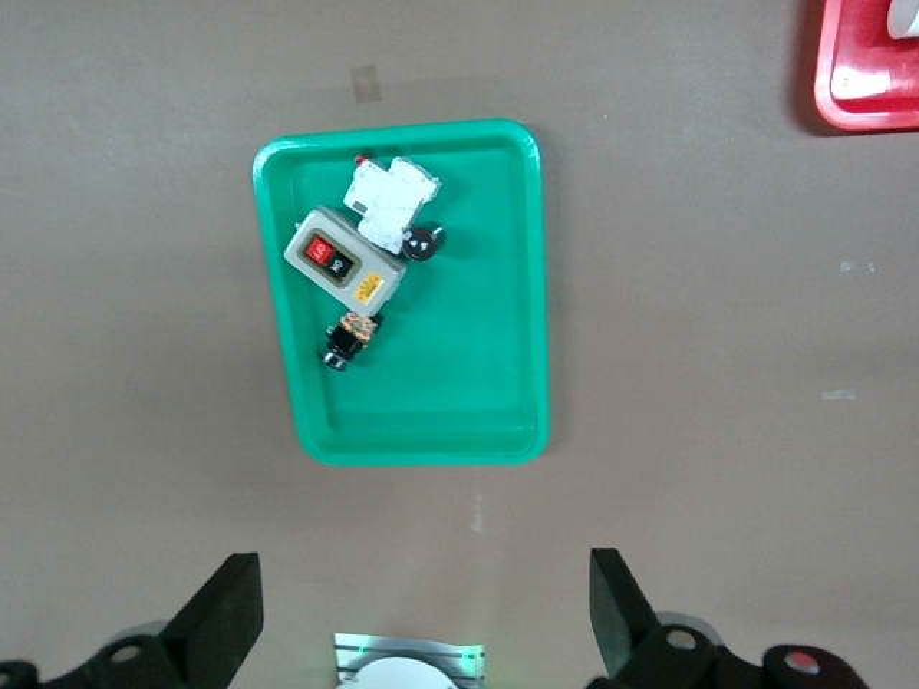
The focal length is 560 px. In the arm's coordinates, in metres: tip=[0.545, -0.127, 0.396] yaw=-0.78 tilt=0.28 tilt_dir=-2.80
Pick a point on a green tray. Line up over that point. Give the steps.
Green tray: pixel (488, 286)
Where the gripper would land: (501, 278)
Gap right in the image ≈ -0.013 m
Gap up in the image ≈ -0.008 m
Image right, in the arm's axes = (cos(yaw), sin(yaw)) = (cos(-0.78), sin(-0.78)) = (0.711, -0.703)
Image up, in the arm's axes = (-sin(yaw), cos(yaw)) = (0.703, 0.711)
Move = gap right × image right + gap up × image up = -0.013 × (0.711, -0.703) + (-0.008) × (0.703, 0.711) = (-0.015, 0.003) m
Target = tip + move = (0.545, -0.127) + (-0.015, 0.003) = (0.530, -0.124) m
Distance to move = √((-0.015)² + 0.003²) = 0.015 m
Lined up already (within 0.02 m)? 0.015 < 0.02, so yes
